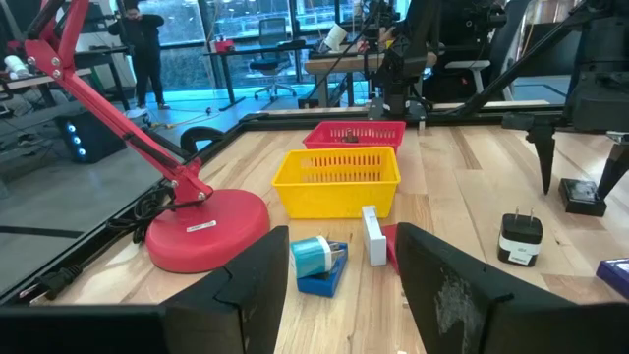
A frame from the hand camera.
breadth of the yellow tray at (324, 186): 5.8 inches.
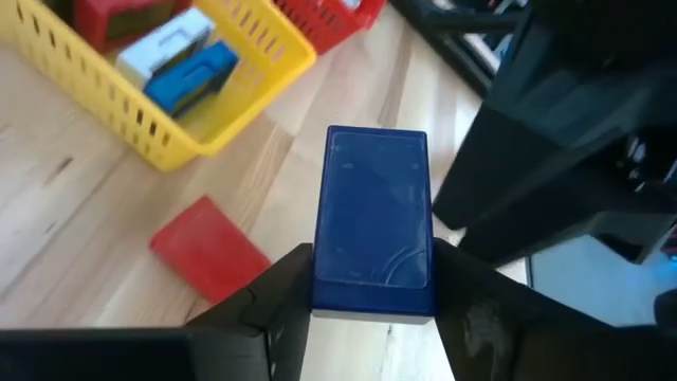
breadth of the blue block at (372, 259): 1.3 inches.
